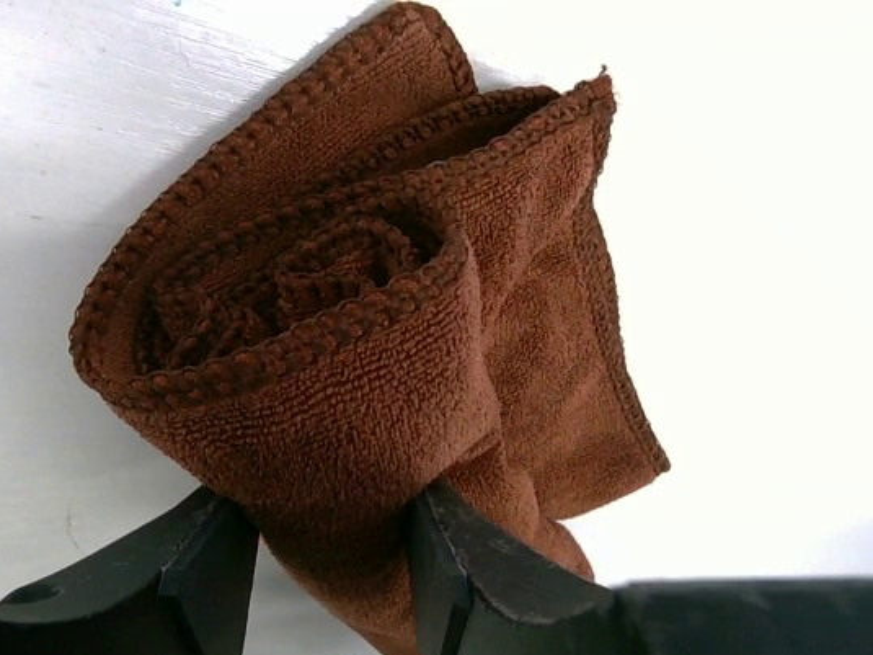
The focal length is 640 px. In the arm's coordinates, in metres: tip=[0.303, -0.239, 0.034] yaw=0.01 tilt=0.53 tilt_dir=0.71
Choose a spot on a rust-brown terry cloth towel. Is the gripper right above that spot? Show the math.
Rust-brown terry cloth towel: at (367, 327)
Going straight down, the gripper lands at: (330, 470)
Offset right in the image ≈ -0.003 m
Offset up in the image ≈ 0.049 m
Image right, in the arm's axes = (cos(yaw), sin(yaw)) = (cos(0.01), sin(0.01)) = (1.000, 0.010)
Image up, in the arm's axes = (-sin(yaw), cos(yaw)) = (-0.010, 1.000)
Move = offset right × image right + offset up × image up = -0.003 × (1.000, 0.010) + 0.049 × (-0.010, 1.000) = (-0.003, 0.049) m
Goal = tip + move = (0.303, -0.239) + (-0.003, 0.049) = (0.300, -0.190) m
Length of the move = √((-0.003)² + 0.049²) = 0.049 m
Lined up (within 0.02 m)? 0.049 ≥ 0.02, so no
